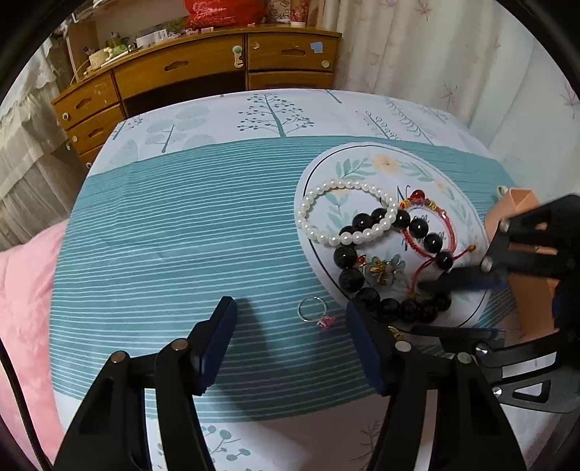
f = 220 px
By my estimate, the small flower charm at (384,268) is 0.14 metres from the camera.
The distance between the lens and the pink stone at (315,313) is 0.13 metres.
The z-distance from the camera to the surface at (269,366) is 0.11 metres.
The depth of the surface at (357,199) is 0.17 metres.
The distance separating the pink stone at (315,313) and the surface at (269,366) is roughly 0.04 metres.
The z-distance from the camera to the surface at (348,363) is 0.11 metres.
